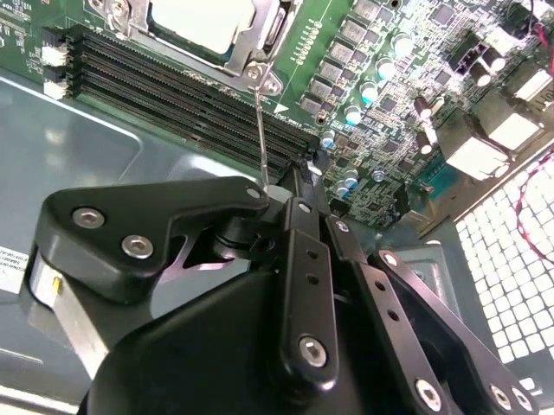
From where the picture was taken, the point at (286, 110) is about 7.6 inches away.
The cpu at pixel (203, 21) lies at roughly 6.3 inches from the camera.
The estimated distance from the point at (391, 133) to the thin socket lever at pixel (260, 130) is 2.9 inches.
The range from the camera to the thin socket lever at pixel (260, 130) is 7.8 inches.
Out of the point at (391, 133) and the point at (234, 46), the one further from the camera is the point at (391, 133).
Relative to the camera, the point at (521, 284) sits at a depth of 5.4 inches.
